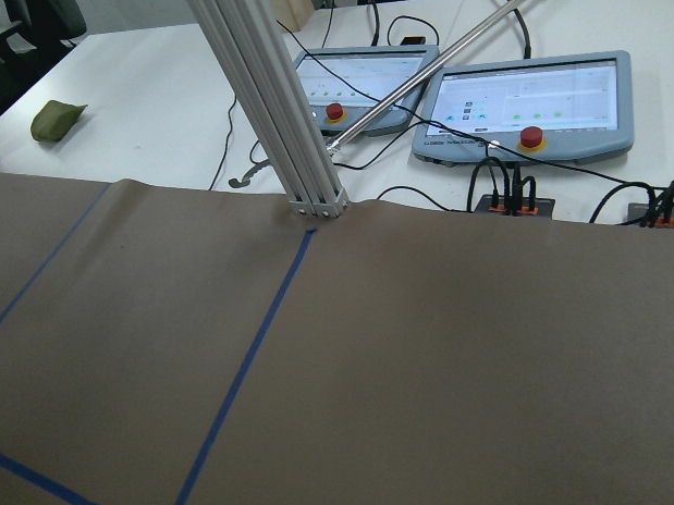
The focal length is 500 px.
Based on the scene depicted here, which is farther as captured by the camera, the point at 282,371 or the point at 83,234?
the point at 83,234

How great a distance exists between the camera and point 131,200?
0.758m

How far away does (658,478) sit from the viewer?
0.355m

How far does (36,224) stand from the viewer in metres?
0.798

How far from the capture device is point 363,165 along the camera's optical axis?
31.89 inches

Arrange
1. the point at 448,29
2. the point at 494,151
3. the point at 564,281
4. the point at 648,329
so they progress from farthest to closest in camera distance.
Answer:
1. the point at 448,29
2. the point at 494,151
3. the point at 564,281
4. the point at 648,329

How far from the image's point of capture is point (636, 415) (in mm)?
385

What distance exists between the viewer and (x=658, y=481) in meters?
0.354

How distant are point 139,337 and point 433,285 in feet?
1.119

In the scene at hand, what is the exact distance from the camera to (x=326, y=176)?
22.14 inches

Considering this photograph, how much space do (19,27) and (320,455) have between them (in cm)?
239.7

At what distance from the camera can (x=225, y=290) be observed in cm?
59.2

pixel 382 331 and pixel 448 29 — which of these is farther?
pixel 448 29

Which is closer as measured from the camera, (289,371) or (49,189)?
(289,371)

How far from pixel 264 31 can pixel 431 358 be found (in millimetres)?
327

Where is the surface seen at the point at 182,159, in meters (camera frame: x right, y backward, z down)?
(-0.302, -0.985, -0.182)

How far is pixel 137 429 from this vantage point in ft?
1.669

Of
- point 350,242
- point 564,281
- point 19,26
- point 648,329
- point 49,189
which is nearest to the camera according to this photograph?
point 648,329

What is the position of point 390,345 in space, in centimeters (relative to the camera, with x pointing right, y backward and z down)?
(5.1, -48.3, 8.9)

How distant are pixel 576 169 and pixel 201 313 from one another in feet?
1.597

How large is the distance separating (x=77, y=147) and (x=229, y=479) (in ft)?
3.121

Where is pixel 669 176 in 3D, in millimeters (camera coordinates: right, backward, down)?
(418, -629, -95)

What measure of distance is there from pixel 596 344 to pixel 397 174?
419mm
